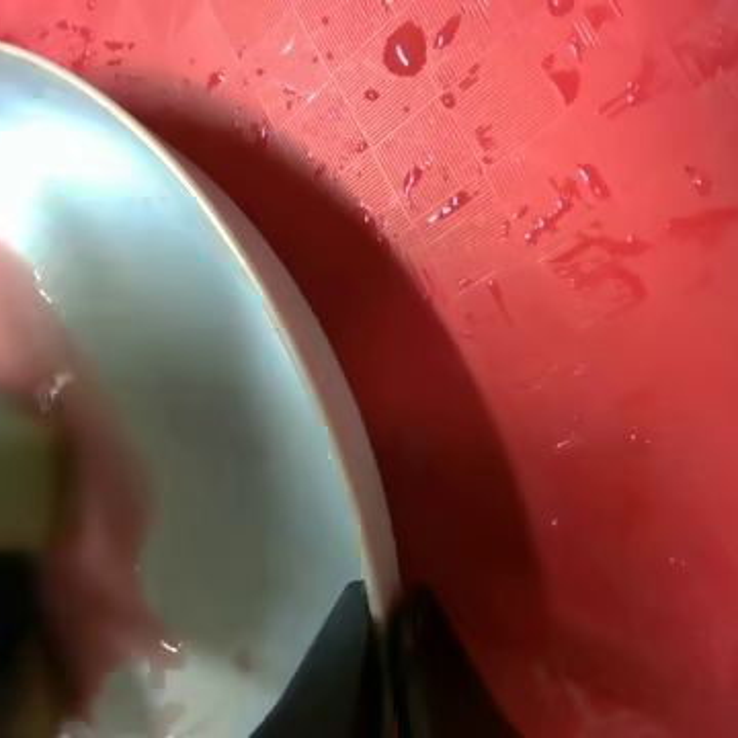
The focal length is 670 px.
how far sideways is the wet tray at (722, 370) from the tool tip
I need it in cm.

right 3.9 cm

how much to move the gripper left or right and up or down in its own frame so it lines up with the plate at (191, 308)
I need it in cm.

left 3.3 cm; up 3.3 cm

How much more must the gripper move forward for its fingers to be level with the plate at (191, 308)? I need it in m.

0.035 m

